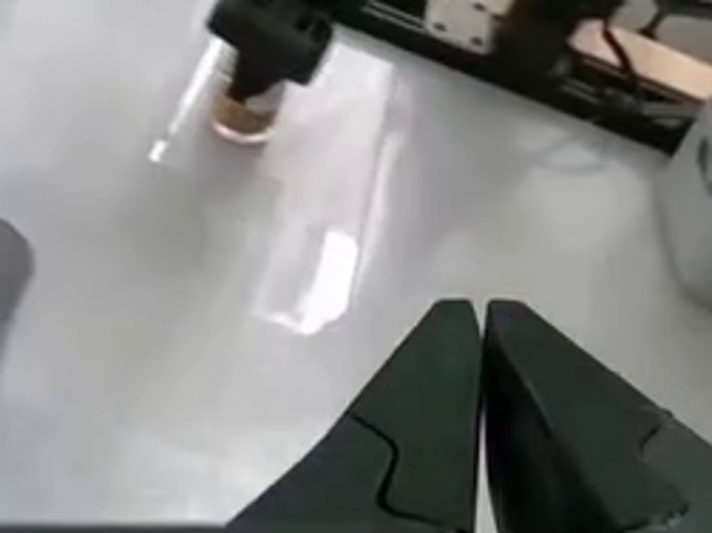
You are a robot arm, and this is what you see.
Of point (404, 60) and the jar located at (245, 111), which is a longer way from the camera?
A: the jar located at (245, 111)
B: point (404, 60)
B
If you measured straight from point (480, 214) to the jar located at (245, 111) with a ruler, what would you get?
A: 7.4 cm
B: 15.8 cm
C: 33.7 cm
B
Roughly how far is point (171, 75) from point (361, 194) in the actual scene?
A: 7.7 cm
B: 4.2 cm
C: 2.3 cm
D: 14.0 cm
D
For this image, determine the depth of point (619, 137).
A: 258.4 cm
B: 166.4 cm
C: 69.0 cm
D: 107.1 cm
C
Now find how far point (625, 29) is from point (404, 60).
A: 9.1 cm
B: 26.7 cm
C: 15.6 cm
B
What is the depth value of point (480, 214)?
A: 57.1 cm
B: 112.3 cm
A
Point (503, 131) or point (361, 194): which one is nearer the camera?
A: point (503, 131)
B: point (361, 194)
B
